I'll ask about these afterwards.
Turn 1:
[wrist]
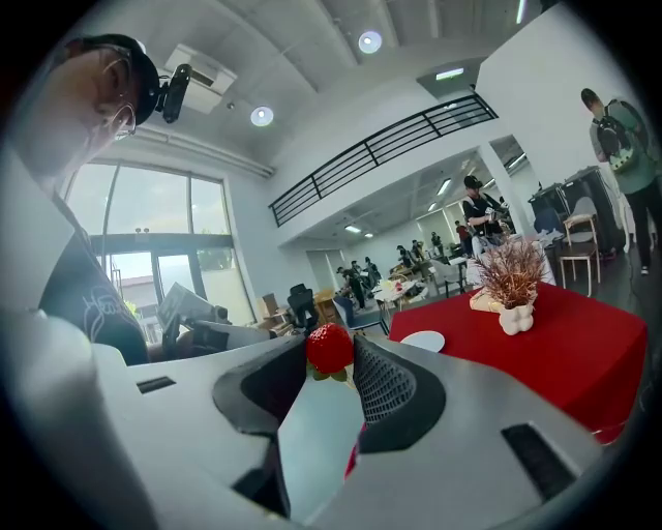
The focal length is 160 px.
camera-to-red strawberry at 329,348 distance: 0.10m
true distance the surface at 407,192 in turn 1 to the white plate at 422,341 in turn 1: 4.24m
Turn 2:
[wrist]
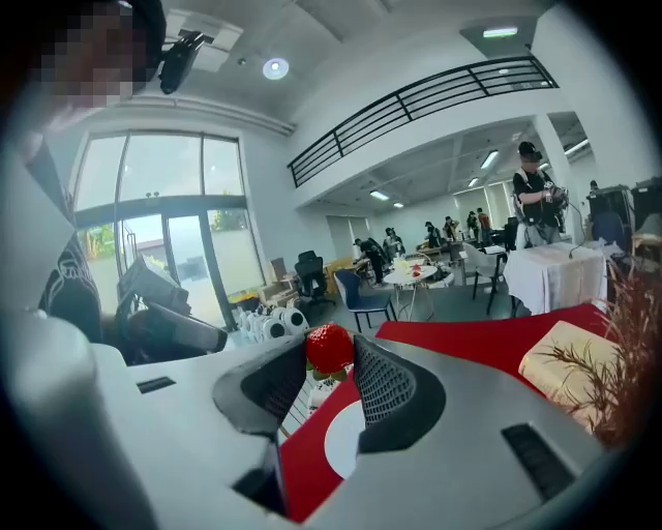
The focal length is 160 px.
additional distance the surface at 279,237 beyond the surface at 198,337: 3.36m
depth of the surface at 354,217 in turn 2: 6.02m
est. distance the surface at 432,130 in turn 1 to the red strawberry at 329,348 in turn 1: 4.08m
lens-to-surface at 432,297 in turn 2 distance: 2.13m
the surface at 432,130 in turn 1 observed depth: 2.29m
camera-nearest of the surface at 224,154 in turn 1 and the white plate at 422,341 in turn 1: the white plate at 422,341 in turn 1
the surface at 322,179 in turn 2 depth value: 3.22m
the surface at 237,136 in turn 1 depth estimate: 3.30m
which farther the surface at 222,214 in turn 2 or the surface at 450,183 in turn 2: the surface at 450,183 in turn 2
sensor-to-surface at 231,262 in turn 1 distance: 3.18m
